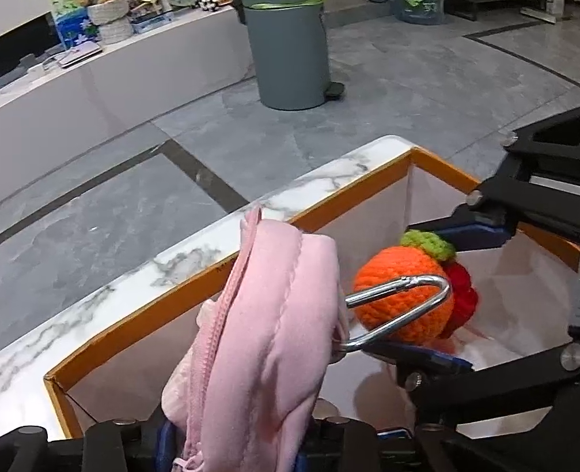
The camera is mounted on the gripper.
Q1. Farther one, pixel x=349, y=20 or pixel x=198, y=63?
A1. pixel x=349, y=20

Q2. Roughly how much farther back than pixel x=273, y=12 is pixel x=484, y=16? I need it in meters. No need to be exact.
A2. 1.1

Q3. Is pixel x=404, y=25 nearer to the point the photo was taken from than pixel x=372, y=109? (yes/no)
A3. No.

Q4. What's the distance from my viewpoint to pixel x=495, y=30? I need it in meters. No need to be exact.
A4. 2.0

Q5. how far apart pixel x=495, y=30 and pixel x=349, y=20
I need it in meters. No need to be exact.
A5. 0.8

